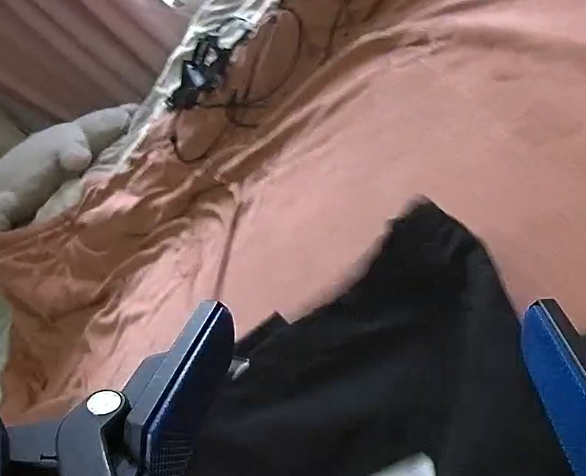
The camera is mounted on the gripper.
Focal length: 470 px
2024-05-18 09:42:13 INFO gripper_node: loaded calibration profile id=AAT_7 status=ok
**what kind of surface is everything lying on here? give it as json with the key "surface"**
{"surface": "bed"}

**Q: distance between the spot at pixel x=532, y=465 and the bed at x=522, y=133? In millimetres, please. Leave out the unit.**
199

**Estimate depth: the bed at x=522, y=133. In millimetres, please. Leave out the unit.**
265

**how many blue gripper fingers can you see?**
two of them

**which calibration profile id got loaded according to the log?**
the log shows that calibration profile AAT_7 was loaded.

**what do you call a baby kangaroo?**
a joey

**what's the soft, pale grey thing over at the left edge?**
looks like a plush toy

